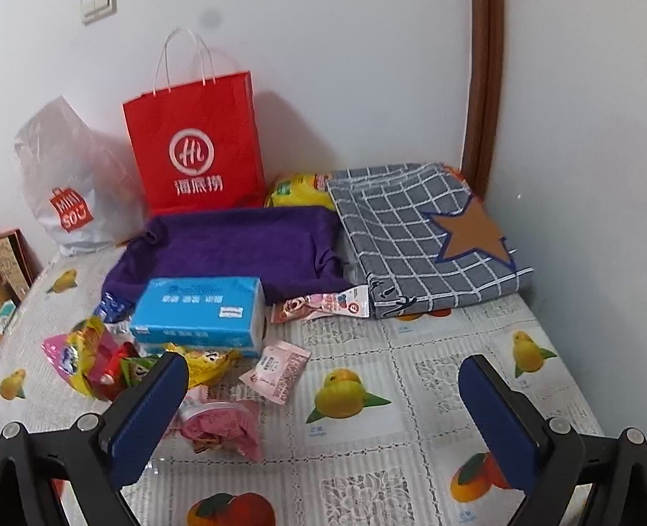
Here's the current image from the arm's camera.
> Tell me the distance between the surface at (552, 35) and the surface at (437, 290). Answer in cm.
Straight line: 48.5 cm.
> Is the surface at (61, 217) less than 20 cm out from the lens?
no
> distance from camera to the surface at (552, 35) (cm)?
The camera is 32.3 cm from the surface at (552, 35).
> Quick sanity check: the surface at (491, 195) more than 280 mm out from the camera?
yes
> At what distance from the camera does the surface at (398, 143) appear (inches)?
25.6 in.
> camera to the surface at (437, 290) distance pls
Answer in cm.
Maybe 39.9 cm.
